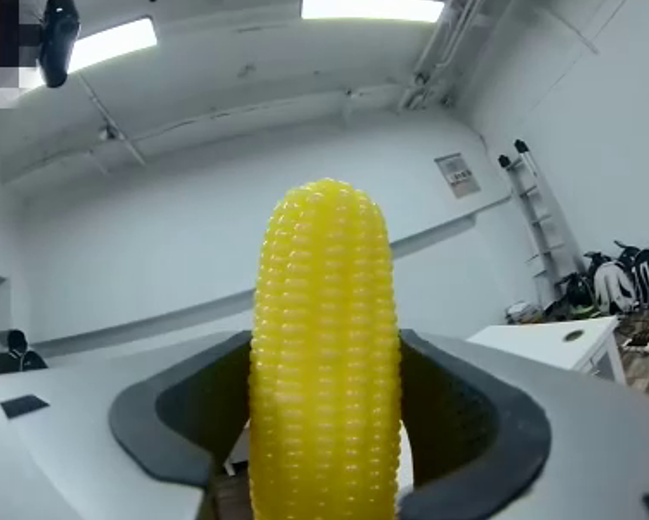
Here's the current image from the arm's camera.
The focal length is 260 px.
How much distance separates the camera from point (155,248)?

The depth is 219.8cm.

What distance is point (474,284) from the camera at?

It's roughly 259.4cm from the lens.

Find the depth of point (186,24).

It's about 128.1cm away.

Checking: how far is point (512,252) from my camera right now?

Maybe 271.9cm.

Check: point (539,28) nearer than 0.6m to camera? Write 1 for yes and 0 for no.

0

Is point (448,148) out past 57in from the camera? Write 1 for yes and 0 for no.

1

